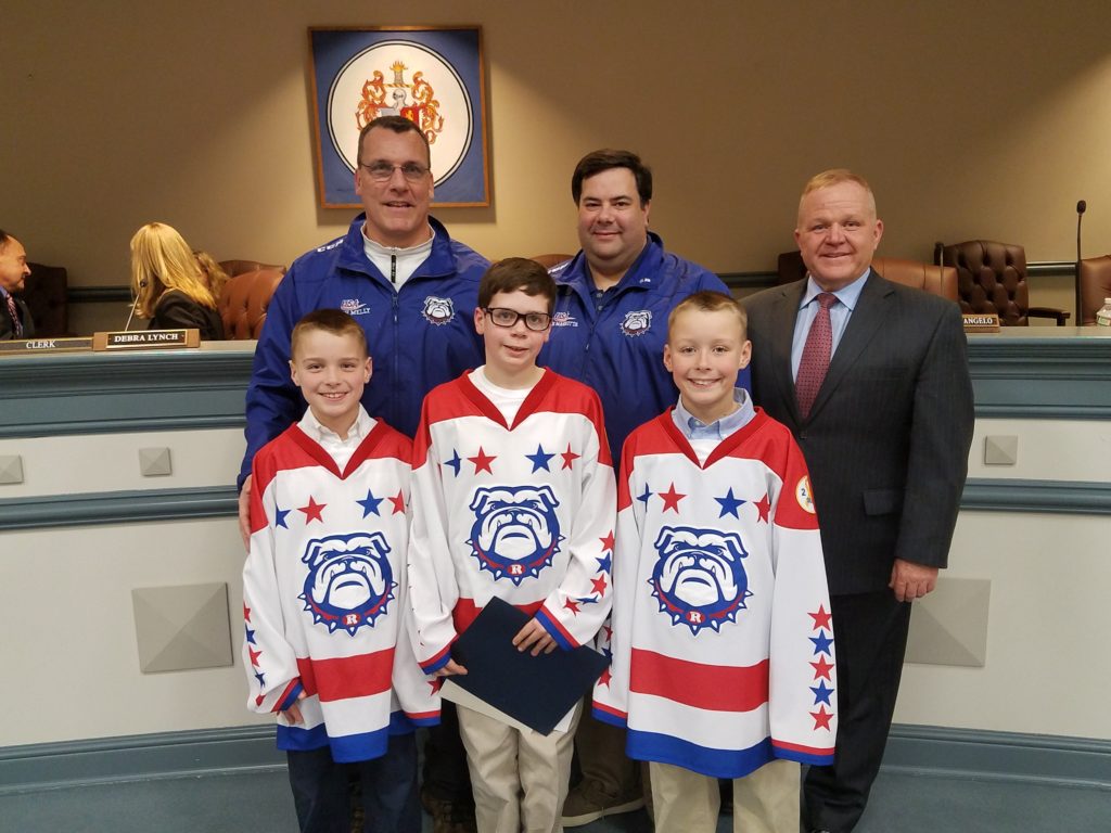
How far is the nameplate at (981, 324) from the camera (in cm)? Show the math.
Opposite edges: (962, 323), (1000, 323)
Real size ≈ 9.2 cm
Size in pixels = 1000 − 962 = 38 px
Focal length ≈ 790 px
Depth = focal length × real size / size in pixels = 790 × 9.2 / 38 = 191.3 cm
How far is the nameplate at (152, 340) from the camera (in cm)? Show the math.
Opposite edges: (92, 342), (200, 338)
Real size ≈ 26.5 cm
Size in pixels = √((200 − 92)² + (342 − 338)²) = 108 px
Depth = focal length × real size / size in pixels = 790 × 26.5 / 108 = 193.8 cm
